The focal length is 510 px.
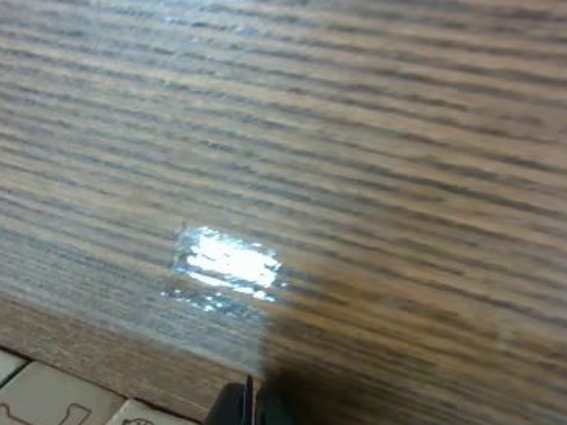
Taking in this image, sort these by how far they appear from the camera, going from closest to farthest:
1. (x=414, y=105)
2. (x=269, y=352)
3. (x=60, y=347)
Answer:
(x=414, y=105)
(x=269, y=352)
(x=60, y=347)

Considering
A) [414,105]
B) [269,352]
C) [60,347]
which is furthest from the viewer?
[60,347]

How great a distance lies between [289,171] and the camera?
80 mm

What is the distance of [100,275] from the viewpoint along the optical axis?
103mm

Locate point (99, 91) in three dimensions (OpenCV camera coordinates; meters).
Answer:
(-0.032, -0.021, 0.086)

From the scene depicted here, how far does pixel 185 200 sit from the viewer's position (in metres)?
0.089

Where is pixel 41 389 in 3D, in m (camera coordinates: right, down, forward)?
(-0.057, 0.042, 0.115)

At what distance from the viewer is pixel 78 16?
81 mm

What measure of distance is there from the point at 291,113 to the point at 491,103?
0.089 feet

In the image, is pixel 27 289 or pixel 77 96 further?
pixel 27 289

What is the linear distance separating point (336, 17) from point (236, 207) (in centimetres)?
3.4

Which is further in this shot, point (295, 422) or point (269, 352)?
point (269, 352)

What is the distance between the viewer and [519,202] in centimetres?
7.1

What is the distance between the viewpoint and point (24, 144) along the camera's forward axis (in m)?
0.096

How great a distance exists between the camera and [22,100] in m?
0.092

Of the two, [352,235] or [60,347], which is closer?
[352,235]

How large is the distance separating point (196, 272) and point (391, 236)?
0.037m

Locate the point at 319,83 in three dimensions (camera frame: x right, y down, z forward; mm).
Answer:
(5, -18, 73)

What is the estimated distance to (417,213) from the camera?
0.250 ft

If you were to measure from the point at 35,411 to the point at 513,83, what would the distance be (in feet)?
0.371

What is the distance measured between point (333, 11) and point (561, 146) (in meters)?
0.034

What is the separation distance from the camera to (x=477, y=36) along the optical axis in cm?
6.5

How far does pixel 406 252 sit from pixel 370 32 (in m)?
0.033
